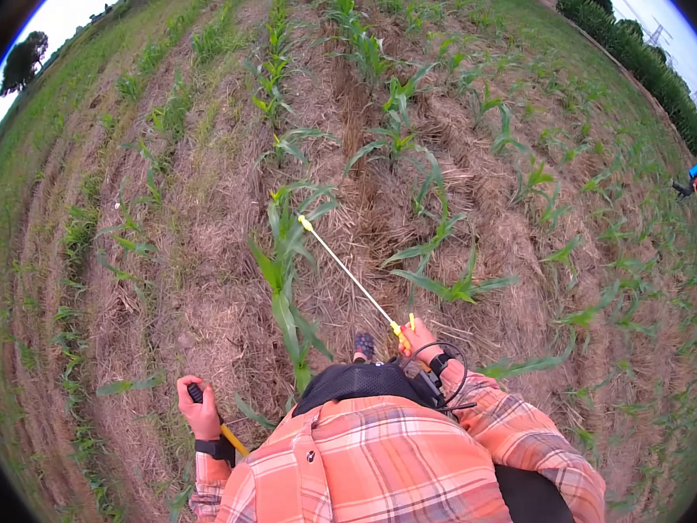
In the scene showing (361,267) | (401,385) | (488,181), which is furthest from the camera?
(488,181)

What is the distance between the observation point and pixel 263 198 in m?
1.34

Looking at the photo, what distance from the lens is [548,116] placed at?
74.12 inches

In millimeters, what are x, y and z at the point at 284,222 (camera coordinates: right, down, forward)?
(-278, -169, 1128)

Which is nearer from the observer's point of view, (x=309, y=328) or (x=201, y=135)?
(x=309, y=328)

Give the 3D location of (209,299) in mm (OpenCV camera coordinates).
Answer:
(-656, 176, 1136)

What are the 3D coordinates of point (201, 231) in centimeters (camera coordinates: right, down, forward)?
(-74.2, -15.2, 120.7)

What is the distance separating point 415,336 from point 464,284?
1.875ft

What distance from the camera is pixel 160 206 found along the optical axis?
50.81 inches

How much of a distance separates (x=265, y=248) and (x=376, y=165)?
756 mm

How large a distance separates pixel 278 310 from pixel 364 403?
0.53 metres

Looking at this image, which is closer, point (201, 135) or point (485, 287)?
point (485, 287)

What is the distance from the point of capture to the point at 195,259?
114.4cm

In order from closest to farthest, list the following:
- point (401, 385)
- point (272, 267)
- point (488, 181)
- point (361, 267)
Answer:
point (401, 385), point (272, 267), point (361, 267), point (488, 181)

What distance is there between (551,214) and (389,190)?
116.5cm

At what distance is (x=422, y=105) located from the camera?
5.331ft

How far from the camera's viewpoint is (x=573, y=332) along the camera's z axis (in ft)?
3.31

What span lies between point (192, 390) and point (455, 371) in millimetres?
461

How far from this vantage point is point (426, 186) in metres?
1.28

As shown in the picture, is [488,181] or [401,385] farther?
[488,181]

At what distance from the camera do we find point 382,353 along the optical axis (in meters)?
1.20

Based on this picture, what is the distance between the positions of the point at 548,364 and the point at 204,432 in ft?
4.06

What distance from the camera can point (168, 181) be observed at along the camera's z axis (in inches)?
53.82
